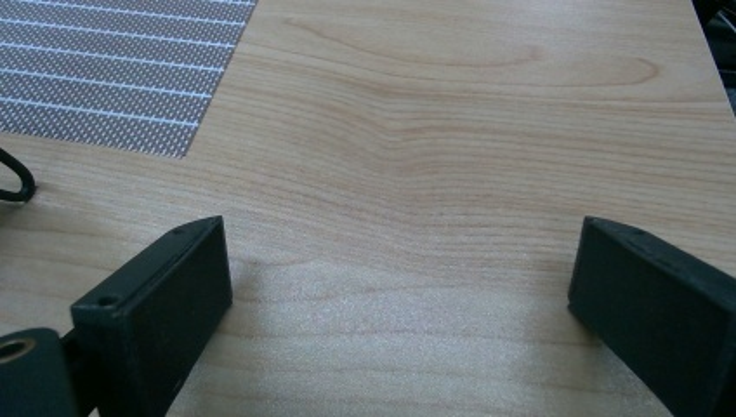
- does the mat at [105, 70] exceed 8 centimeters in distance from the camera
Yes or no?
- Yes
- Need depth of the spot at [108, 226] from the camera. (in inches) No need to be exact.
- 4 inches
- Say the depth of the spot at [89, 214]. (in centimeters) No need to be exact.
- 11 centimeters
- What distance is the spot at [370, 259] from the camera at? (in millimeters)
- 104 millimeters
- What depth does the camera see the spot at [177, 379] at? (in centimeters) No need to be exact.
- 7 centimeters
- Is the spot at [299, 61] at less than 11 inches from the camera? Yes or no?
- Yes
